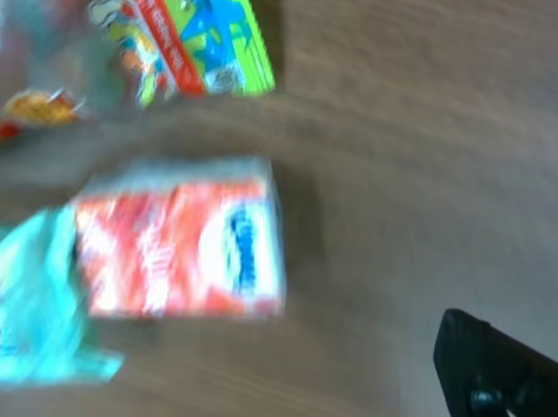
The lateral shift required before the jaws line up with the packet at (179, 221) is 1.3 centimetres left.
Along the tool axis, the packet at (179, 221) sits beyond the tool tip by 5.8 centimetres.
